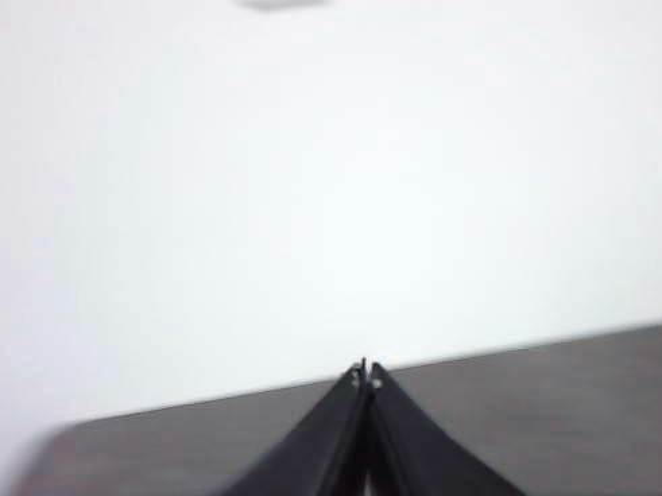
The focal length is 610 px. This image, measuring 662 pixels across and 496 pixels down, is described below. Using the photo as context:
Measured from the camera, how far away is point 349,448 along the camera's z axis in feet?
0.336

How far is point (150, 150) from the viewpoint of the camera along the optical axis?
710 mm

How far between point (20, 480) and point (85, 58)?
469 millimetres

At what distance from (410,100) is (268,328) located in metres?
0.331

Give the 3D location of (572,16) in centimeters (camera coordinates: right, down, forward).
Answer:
(28.0, -26.9, 70.4)

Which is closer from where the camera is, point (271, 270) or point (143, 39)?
point (143, 39)

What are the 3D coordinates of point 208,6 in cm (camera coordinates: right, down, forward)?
(-13.0, -25.9, 67.2)

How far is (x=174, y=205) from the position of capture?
2.392 feet

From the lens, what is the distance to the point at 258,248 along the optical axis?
2.463ft

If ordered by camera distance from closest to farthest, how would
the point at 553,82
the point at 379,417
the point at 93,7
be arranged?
the point at 379,417 < the point at 93,7 < the point at 553,82

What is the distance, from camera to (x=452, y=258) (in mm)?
775

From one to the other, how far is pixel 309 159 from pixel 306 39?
13.3 cm

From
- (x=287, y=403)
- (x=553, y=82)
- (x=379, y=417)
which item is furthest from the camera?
(x=287, y=403)

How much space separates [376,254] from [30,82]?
1.408ft

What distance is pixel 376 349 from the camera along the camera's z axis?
2.636 ft

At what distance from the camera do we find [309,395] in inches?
30.82

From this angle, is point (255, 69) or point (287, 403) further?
point (287, 403)

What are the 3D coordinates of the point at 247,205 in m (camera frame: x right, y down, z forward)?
(-0.099, -0.050, 0.736)

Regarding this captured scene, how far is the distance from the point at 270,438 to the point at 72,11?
1.672 ft

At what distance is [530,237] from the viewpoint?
776 millimetres

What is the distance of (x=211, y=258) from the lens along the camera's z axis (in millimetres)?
749

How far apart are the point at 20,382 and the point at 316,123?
18.92 inches

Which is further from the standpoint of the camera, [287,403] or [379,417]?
[287,403]
